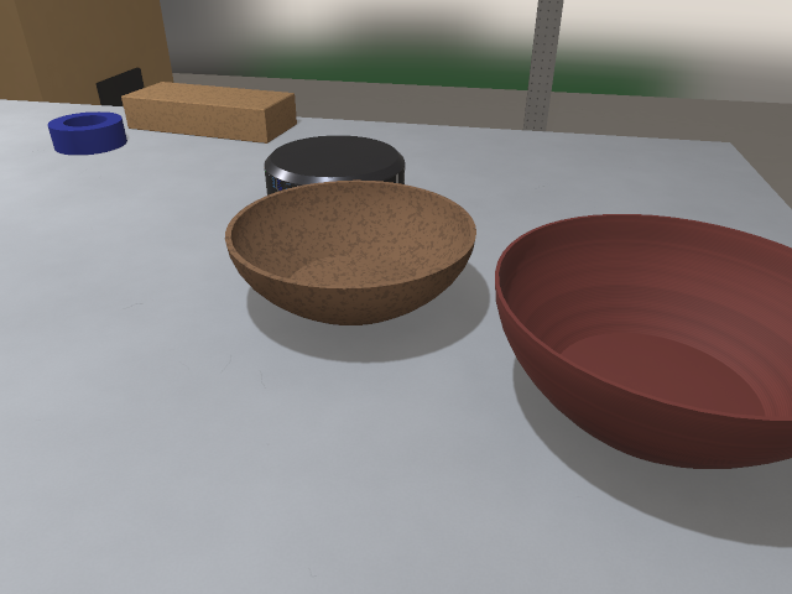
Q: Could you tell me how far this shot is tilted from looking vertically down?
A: About 58°.
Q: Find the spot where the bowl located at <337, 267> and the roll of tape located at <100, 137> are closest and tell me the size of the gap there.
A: About 23.9 cm.
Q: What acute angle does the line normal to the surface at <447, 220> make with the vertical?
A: About 70°.
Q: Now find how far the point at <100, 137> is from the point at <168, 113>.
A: About 6.3 cm.
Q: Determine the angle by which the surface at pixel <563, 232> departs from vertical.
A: About 8°.
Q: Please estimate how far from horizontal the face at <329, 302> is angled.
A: About 73°.
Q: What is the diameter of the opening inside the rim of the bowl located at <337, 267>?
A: About 10.8 cm.
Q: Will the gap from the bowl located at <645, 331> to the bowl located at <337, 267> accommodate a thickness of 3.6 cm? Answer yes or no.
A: No.
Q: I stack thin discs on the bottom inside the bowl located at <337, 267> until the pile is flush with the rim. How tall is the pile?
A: About 3.2 cm.
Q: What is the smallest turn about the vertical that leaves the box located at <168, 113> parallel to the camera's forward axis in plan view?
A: About 74°.
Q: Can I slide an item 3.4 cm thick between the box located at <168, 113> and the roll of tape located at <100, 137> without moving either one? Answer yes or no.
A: No.
